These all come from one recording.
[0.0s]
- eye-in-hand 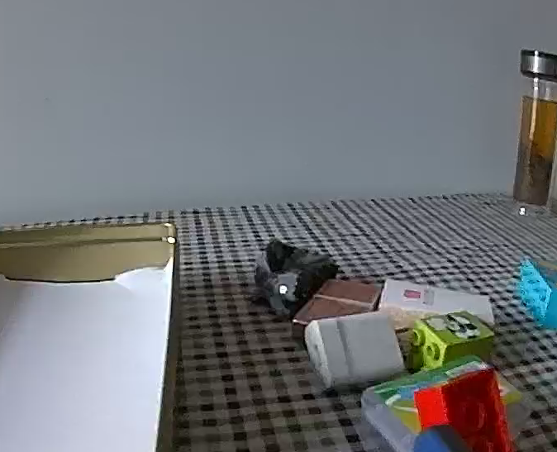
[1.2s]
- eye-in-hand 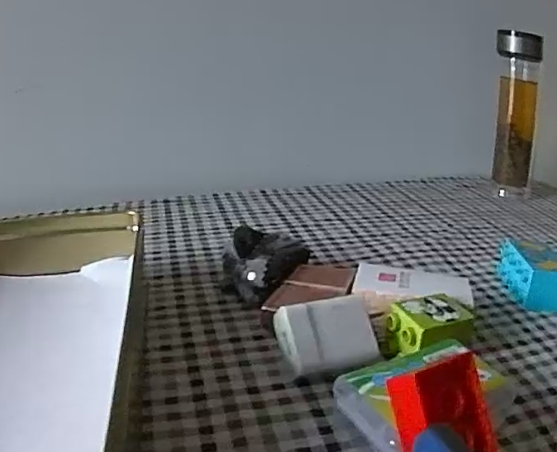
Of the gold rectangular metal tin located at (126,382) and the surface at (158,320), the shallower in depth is the gold rectangular metal tin located at (126,382).
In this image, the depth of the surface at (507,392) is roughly 0.209 meters.
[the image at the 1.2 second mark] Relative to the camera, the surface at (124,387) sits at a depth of 0.167 meters.
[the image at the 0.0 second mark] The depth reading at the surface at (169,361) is 0.202 meters.
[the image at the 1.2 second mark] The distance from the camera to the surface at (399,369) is 0.218 meters.
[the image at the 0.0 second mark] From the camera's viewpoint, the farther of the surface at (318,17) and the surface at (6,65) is the surface at (318,17).
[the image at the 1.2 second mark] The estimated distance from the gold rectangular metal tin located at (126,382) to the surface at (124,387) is 0.004 meters.
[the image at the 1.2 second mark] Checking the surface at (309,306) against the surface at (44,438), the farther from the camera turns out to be the surface at (309,306).
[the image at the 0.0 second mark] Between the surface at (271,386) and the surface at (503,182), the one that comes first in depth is the surface at (271,386).
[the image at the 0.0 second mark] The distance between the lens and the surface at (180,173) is 0.560 meters.
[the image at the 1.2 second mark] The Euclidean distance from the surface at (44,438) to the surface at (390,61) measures 0.557 meters.
